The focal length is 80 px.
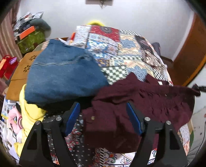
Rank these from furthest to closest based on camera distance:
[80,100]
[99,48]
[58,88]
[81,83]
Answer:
1. [99,48]
2. [80,100]
3. [81,83]
4. [58,88]

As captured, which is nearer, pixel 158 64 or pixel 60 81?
pixel 60 81

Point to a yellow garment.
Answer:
[31,112]

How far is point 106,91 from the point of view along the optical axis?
0.629ft

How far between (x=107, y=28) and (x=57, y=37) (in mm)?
1195

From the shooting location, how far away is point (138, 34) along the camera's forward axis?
617 millimetres

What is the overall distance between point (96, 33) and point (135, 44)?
301 millimetres

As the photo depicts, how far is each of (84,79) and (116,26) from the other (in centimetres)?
135.5

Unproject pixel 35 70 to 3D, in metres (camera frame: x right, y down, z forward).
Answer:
(-0.189, -0.033, 0.159)

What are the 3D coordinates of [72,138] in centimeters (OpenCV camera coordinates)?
(-9.6, 17.7, 19.2)

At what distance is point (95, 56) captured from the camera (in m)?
0.470

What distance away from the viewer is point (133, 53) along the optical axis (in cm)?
47.1

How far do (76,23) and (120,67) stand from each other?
1.257 m

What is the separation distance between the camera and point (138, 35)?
1.984ft

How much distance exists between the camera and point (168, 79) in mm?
461

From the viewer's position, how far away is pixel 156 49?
118.6 cm

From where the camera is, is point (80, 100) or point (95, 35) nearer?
point (80, 100)

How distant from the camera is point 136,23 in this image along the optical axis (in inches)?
39.35
